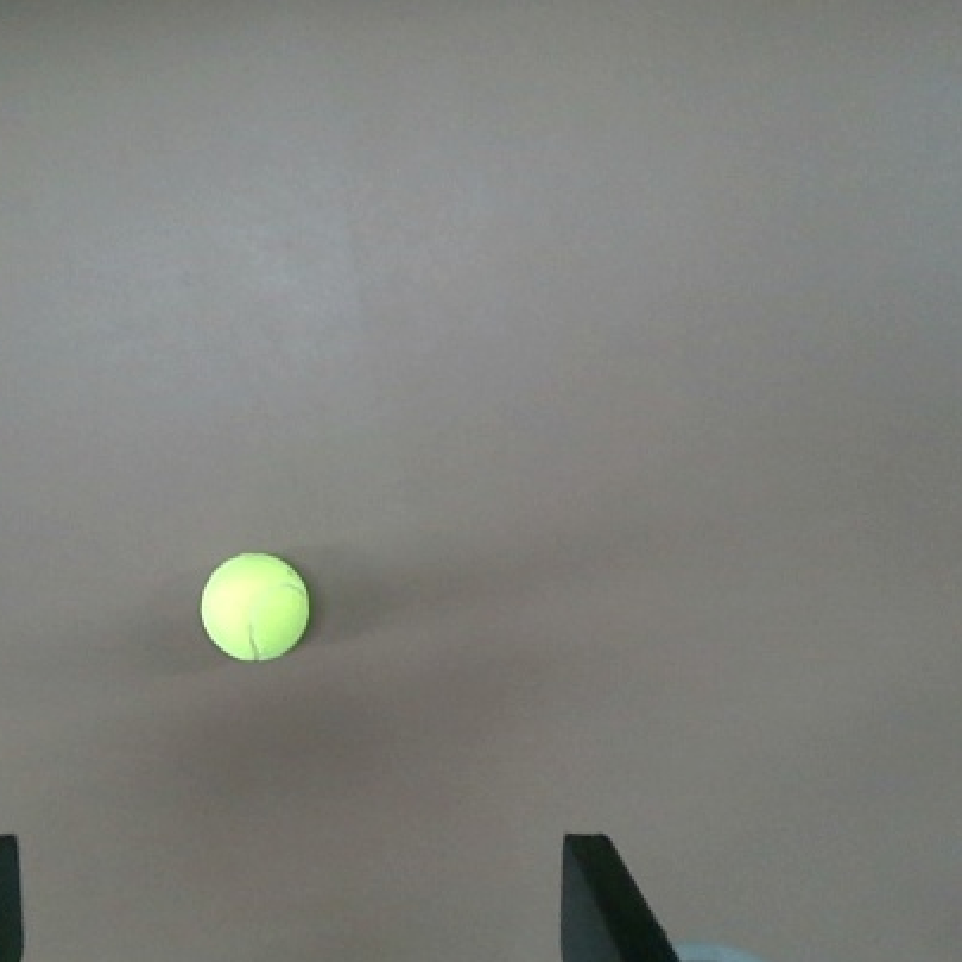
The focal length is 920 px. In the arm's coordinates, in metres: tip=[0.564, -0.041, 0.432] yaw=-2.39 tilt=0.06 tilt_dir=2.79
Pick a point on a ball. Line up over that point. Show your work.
Ball: pixel (255, 606)
Where the gripper would land: (317, 502)
Offset right in the image ≈ -0.038 m
Offset up in the image ≈ -0.054 m
Image right, in the arm's axes = (cos(yaw), sin(yaw)) = (cos(-2.39), sin(-2.39)) = (-0.731, -0.683)
Image up, in the arm's axes = (-sin(yaw), cos(yaw)) = (0.683, -0.731)
Move = offset right · image right + offset up · image up = -0.038 · (-0.731, -0.683) + (-0.054) · (0.683, -0.731) = (-0.009, 0.065) m
Goal = tip + move = (0.564, -0.041) + (-0.009, 0.065) = (0.555, 0.024) m
Length of the move = √((-0.009)² + 0.065²) = 0.066 m
Lined up before moving (within 0.02 m)? 0.066 ≥ 0.02, so no
